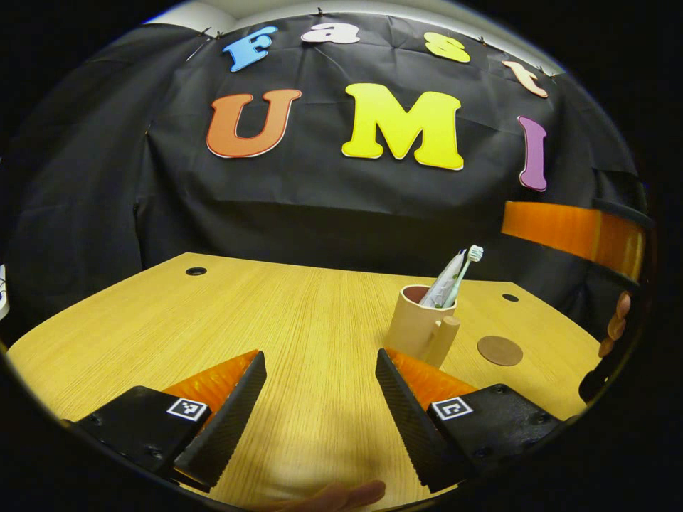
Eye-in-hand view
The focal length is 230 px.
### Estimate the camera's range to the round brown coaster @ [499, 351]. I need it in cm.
26.1

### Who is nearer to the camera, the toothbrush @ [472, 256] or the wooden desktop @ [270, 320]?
toothbrush

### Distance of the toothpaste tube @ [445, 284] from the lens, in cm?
24.3

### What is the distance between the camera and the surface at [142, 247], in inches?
20.4

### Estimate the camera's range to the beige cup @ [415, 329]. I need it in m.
0.231

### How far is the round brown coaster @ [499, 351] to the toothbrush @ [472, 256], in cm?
19.4

